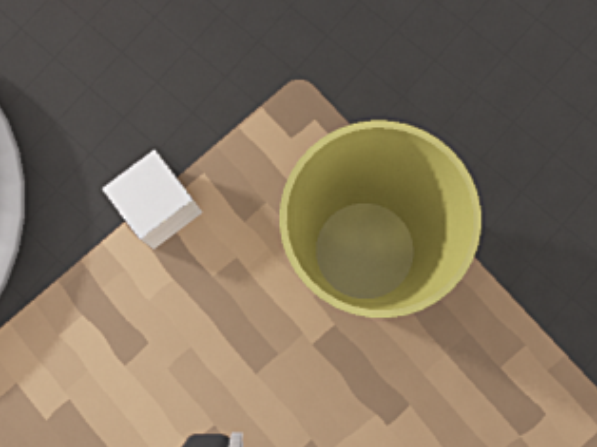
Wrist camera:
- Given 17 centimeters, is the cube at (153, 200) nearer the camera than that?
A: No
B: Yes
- A
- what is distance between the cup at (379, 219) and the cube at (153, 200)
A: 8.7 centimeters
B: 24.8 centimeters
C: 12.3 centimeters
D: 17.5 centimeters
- C
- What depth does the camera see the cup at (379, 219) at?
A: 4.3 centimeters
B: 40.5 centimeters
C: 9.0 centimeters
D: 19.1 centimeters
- B
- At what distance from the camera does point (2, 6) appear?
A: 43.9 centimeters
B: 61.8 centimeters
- A
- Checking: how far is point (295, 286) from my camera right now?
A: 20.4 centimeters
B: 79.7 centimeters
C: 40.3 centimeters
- C
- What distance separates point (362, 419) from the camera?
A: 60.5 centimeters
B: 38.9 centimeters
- B
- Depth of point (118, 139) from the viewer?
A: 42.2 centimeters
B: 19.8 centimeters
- A
